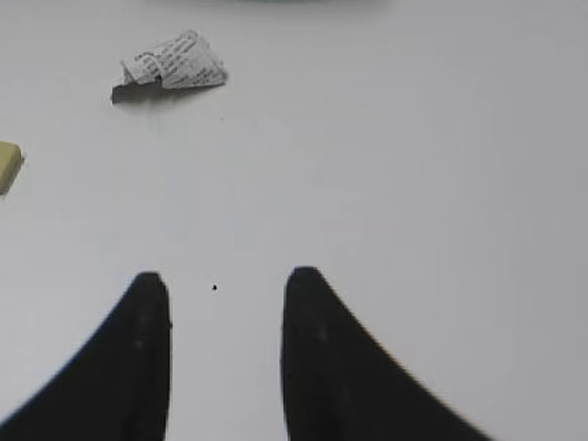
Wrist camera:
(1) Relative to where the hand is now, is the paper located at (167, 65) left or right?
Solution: left
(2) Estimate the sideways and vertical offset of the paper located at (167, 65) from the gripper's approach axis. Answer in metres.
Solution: left 0.033 metres / down 0.039 metres
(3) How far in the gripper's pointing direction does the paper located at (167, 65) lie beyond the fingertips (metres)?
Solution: roughly 0.325 metres
